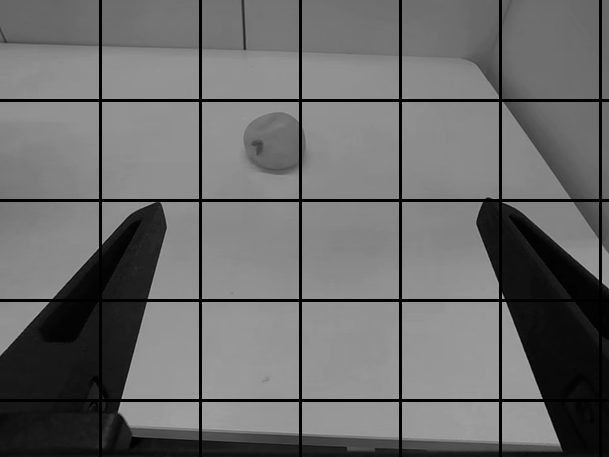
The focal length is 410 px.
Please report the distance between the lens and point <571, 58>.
19 inches
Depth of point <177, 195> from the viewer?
15 inches
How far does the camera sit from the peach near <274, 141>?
16 inches
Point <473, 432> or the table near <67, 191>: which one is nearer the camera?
point <473, 432>
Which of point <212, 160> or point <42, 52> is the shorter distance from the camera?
point <212, 160>
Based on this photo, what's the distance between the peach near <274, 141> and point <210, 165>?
3 inches
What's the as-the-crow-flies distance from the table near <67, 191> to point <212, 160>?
6 inches
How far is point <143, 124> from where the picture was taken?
19 inches
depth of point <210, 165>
17 inches
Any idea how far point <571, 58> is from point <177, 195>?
18 inches
